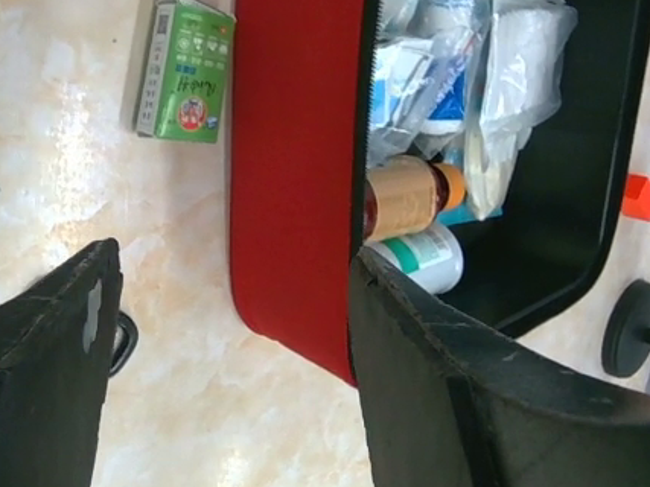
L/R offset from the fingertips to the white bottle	Right by 4.4 in
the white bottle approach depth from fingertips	5.0 in
